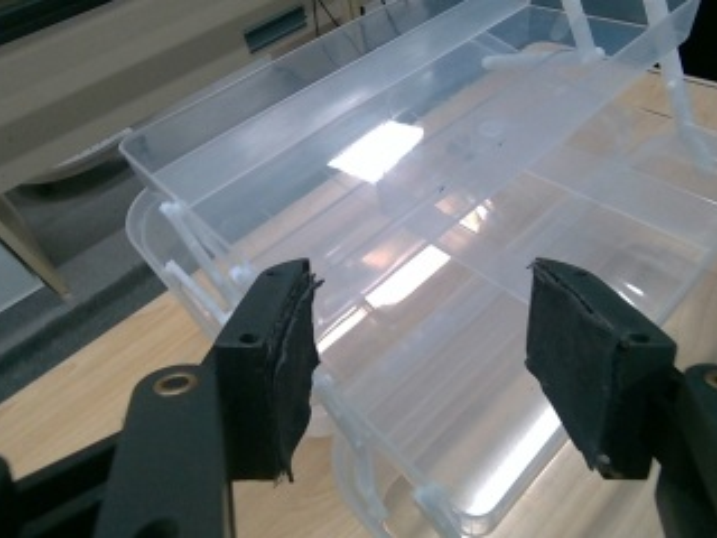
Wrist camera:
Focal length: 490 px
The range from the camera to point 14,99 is 108.8 cm.
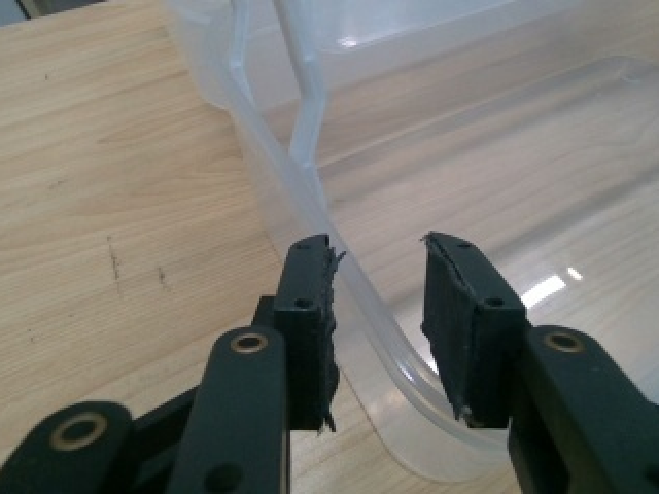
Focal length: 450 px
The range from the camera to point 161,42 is 34.8 cm.
